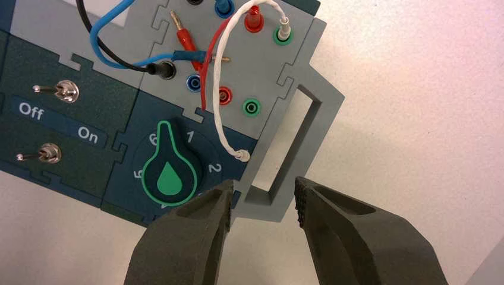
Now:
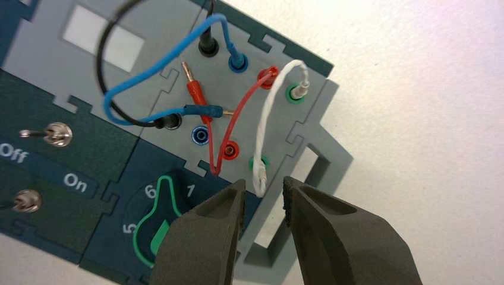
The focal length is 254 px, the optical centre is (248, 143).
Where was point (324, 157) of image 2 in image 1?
[315, 97]
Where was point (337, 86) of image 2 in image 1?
[325, 24]
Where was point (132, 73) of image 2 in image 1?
[125, 27]
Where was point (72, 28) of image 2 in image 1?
out of view
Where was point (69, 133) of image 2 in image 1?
[77, 90]
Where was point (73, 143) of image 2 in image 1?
[81, 98]
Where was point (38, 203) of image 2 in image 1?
[59, 155]
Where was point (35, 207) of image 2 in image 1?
[57, 158]
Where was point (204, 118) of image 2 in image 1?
[195, 64]
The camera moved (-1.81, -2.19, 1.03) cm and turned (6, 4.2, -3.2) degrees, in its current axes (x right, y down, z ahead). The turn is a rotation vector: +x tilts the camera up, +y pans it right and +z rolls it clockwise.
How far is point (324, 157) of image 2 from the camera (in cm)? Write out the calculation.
Match in image 1: (315, 97)
Lens distortion: small
Corrected for the turn = (315, 97) rotated by (-6, -4.2, 3.2) degrees = (296, 128)
Disparity in y = 128 - 157 = -29 px
Pixels from centre = 128 - 143 = -15 px
Depth = (focal length · move down - pixels from centre · move ahead) / disparity = (254 · (-2.19) - (-15) · 1.03) / (-29) = (-556.26 - (-15.45)) / (-29) = -540.81 / (-29) = 18.6 cm
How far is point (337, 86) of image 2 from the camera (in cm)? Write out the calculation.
Match in image 1: (325, 24)
Lens distortion: small
Corrected for the turn = (325, 24) rotated by (-6, -4.2, 3.2) degrees = (308, 61)
Disparity in x = 308 - 337 = -29 px
Pixels from centre = 308 - 248 = 60 px
Depth = (focal length · move right - pixels from centre · move ahead) / disparity = (254 · (-1.81) - 60 · 1.03) / (-29) = (-459.74 - 61.8) / (-29) = -521.54 / (-29) = 18.0 cm
